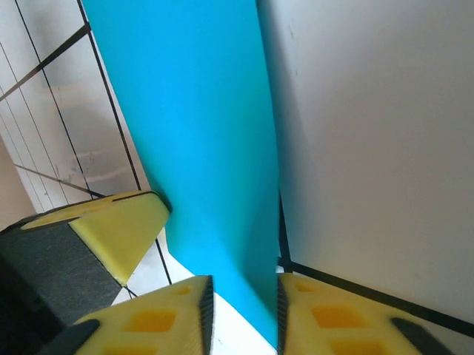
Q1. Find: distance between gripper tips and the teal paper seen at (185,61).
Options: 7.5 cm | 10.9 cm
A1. 7.5 cm

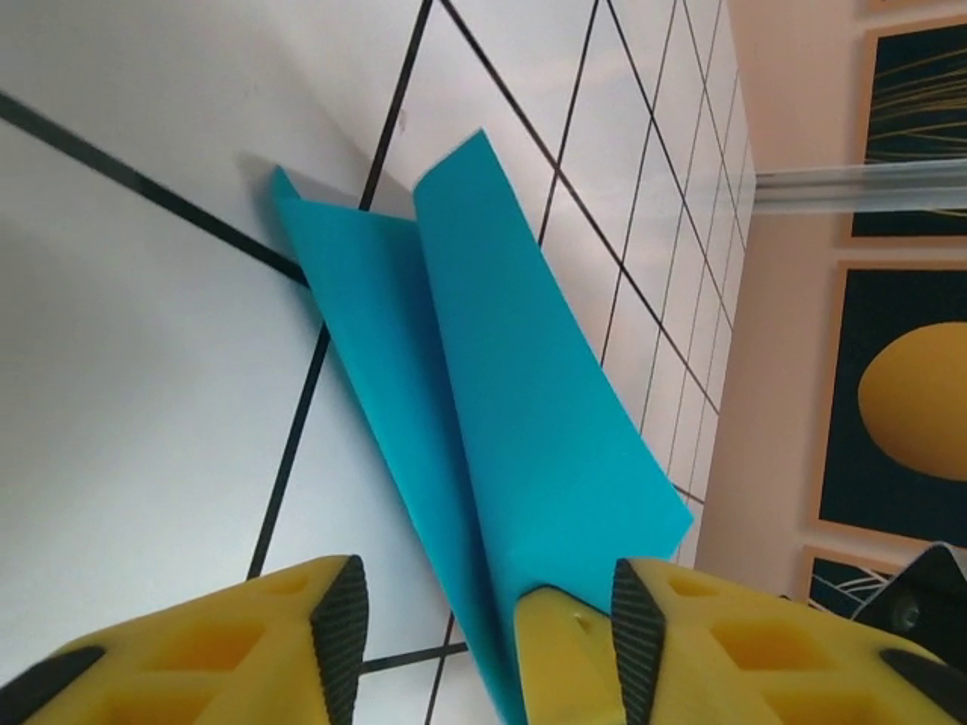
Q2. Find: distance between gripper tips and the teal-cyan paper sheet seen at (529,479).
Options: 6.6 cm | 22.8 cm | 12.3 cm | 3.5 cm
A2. 6.6 cm

